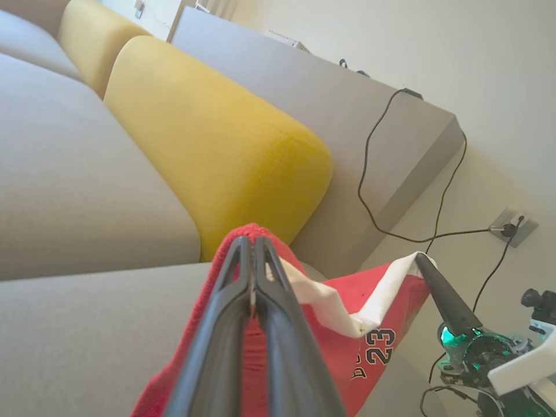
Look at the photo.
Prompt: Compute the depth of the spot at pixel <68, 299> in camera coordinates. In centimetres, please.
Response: 32.5 cm

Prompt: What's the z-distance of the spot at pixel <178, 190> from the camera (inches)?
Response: 33.6 in

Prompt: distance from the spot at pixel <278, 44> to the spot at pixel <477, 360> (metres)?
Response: 1.178 m

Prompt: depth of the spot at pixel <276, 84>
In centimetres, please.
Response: 110.9 cm

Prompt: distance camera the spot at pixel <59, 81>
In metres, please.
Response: 1.027 m

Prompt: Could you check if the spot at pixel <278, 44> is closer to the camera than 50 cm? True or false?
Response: false

